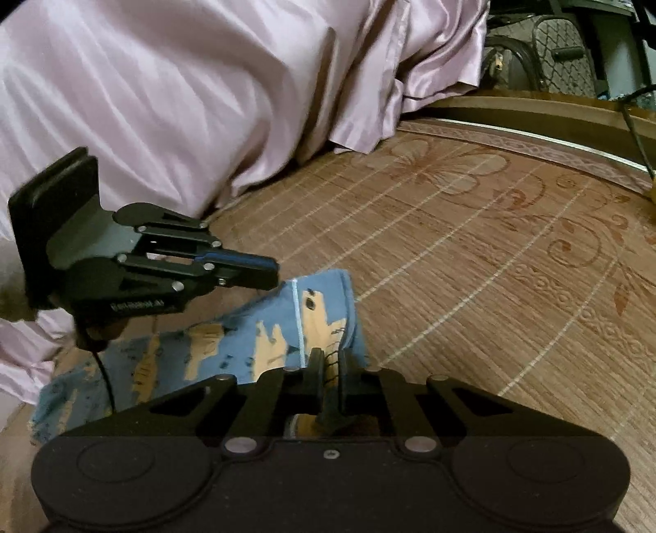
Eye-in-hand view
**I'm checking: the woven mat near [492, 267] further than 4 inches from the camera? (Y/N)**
Y

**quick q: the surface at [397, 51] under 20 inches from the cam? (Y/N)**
Y

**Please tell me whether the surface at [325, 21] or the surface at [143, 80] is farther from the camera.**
the surface at [143, 80]

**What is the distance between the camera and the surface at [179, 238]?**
7.4 inches

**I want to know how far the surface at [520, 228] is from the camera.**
7.6 inches

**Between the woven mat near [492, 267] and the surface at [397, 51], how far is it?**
14.8 inches

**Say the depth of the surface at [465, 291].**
7.2 inches

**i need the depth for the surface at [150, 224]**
7.3 inches

